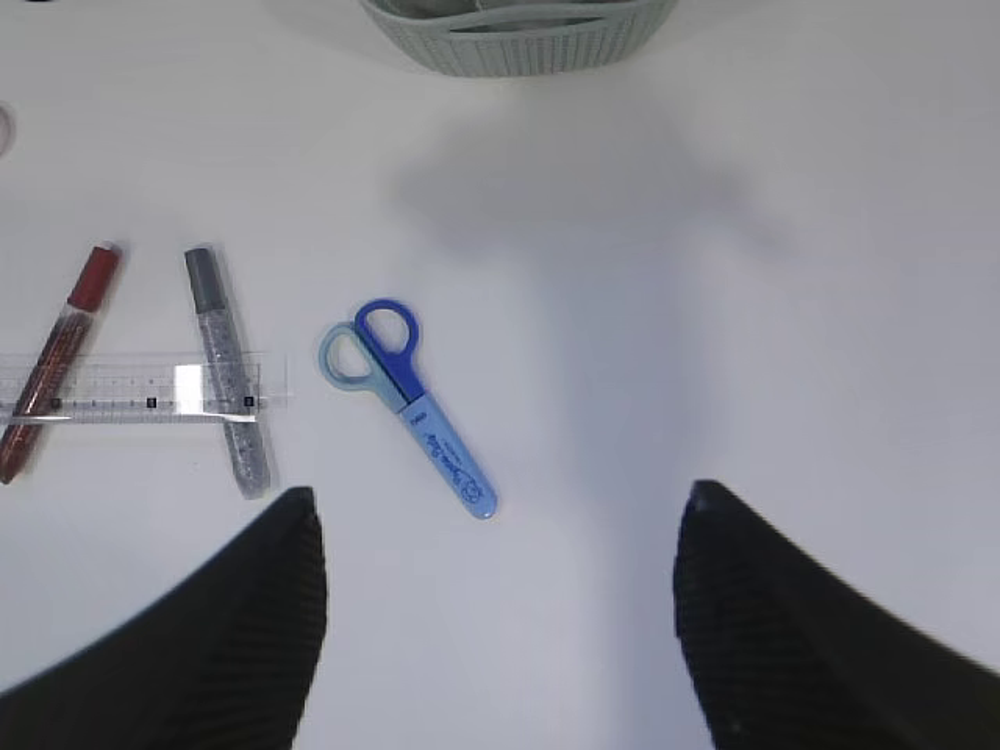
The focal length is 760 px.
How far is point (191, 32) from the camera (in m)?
0.41
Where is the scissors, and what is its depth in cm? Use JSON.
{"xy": [391, 378], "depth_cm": 38.8}
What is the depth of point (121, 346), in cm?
40.6
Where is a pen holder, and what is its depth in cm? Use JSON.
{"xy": [528, 38], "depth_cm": 32.2}
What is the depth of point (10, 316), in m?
0.41
